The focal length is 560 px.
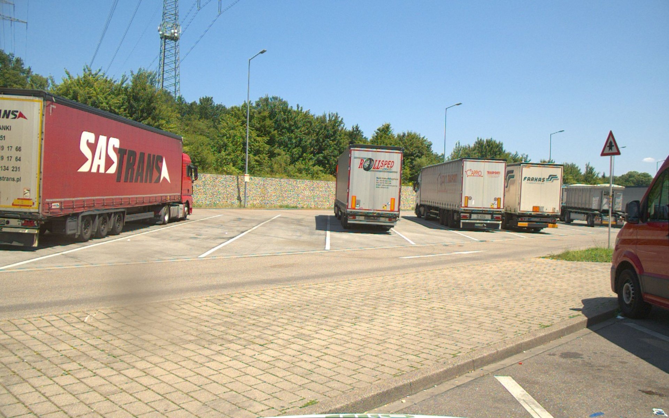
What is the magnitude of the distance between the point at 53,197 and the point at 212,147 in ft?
123

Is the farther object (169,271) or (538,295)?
(169,271)

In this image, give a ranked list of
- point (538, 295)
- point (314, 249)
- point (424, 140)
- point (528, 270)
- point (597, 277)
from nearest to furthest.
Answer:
1. point (538, 295)
2. point (597, 277)
3. point (528, 270)
4. point (314, 249)
5. point (424, 140)

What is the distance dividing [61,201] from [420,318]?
12450 millimetres

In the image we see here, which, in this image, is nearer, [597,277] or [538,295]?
[538,295]

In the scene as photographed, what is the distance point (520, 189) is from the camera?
32744mm

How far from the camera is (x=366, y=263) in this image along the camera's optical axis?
1449cm

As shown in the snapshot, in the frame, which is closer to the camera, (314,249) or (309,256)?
(309,256)

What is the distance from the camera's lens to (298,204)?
52.9 metres

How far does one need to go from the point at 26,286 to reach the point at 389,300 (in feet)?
20.5

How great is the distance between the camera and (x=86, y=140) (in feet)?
56.3

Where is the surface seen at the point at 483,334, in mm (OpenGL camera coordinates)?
(1628, -1395, -6384)

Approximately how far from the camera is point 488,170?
1264 inches

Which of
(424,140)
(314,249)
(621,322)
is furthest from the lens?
(424,140)

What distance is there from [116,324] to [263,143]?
157 ft

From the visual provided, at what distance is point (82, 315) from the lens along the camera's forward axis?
257 inches

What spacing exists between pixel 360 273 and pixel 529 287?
3649 millimetres

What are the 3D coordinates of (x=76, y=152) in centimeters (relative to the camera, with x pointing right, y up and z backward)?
(-769, 149, -1642)

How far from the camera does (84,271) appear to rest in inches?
476

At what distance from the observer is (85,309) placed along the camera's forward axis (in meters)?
7.54

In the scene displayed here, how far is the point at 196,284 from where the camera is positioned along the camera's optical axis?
10156 mm

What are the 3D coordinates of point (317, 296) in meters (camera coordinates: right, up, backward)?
(-0.34, -1.30, -8.44)

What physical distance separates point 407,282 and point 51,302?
223 inches
